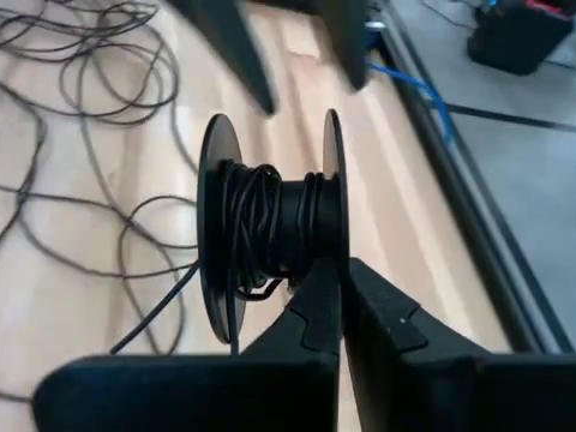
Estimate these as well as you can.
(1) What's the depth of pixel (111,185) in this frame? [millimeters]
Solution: 305 millimeters.
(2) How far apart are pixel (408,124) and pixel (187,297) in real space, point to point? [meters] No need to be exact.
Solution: 0.33 meters.
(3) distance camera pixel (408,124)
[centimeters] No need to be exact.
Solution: 46 centimeters.
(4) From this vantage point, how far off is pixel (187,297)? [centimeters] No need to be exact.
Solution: 27 centimeters.
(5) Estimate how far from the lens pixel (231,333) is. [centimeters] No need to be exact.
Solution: 12 centimeters.
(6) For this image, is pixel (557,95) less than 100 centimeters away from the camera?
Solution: Nope.
